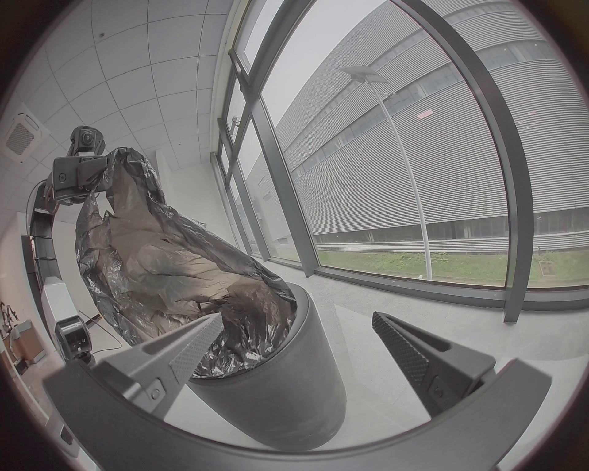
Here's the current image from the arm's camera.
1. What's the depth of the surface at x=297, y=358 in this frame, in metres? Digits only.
0.197
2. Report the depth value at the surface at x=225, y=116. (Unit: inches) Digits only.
92.1
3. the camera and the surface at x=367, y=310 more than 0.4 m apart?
Yes.
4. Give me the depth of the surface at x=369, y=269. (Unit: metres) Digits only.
1.052
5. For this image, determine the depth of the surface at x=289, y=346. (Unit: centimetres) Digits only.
19.8
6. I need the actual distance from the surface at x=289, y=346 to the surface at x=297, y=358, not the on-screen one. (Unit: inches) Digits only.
0.9
